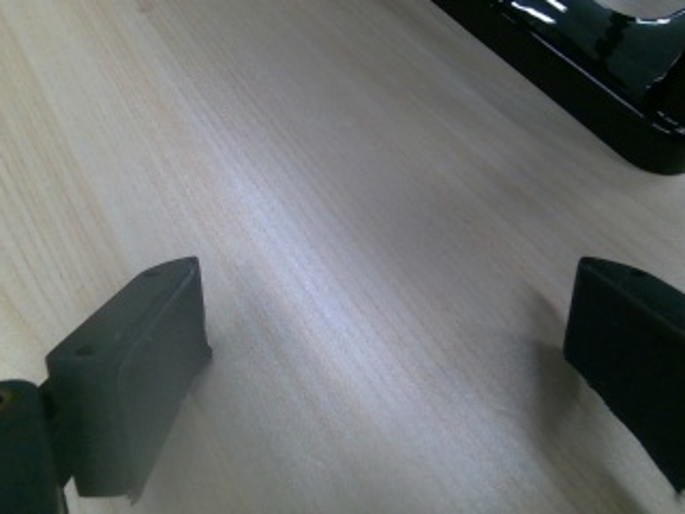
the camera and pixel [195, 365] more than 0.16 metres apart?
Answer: no
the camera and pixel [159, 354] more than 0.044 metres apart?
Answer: yes
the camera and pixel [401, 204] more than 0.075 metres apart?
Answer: yes
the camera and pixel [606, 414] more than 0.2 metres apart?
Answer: no
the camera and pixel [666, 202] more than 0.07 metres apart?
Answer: yes
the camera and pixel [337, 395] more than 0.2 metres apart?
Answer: no
